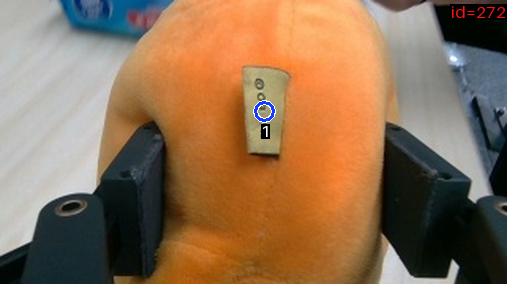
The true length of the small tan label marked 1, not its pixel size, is 0.7 inches.
